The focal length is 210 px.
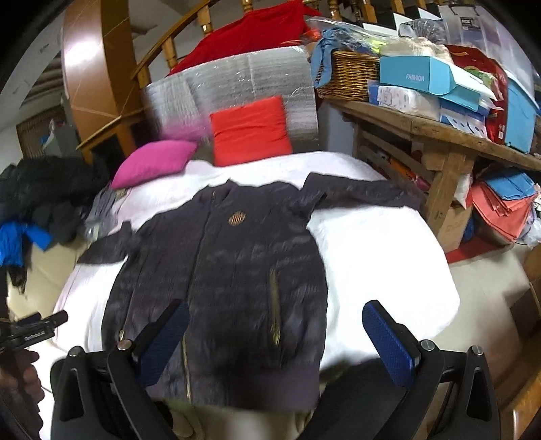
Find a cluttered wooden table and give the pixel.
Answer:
(439, 128)

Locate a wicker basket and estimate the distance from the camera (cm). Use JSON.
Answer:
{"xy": [347, 76], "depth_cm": 57.1}

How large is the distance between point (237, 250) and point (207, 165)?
0.611 meters

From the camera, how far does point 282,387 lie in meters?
0.251

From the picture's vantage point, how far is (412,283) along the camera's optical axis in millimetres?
345

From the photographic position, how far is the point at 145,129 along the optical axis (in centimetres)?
96.6

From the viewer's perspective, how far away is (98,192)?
69.9 centimetres

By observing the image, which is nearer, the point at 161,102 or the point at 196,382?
the point at 196,382

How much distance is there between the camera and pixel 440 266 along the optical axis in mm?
365

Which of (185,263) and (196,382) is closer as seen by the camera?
(196,382)

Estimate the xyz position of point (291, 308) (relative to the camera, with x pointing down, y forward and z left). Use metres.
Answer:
(0.114, 0.321, -0.027)

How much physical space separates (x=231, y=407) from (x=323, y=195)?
0.444m

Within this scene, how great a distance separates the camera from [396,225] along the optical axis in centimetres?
45.3

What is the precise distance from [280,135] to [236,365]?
3.217ft

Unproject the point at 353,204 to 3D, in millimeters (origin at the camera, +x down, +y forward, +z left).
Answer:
(-87, 525, -211)

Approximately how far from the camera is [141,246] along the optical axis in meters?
0.499

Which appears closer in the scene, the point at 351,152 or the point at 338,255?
the point at 338,255

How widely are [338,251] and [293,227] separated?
10.9 centimetres

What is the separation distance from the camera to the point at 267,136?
3.094 feet
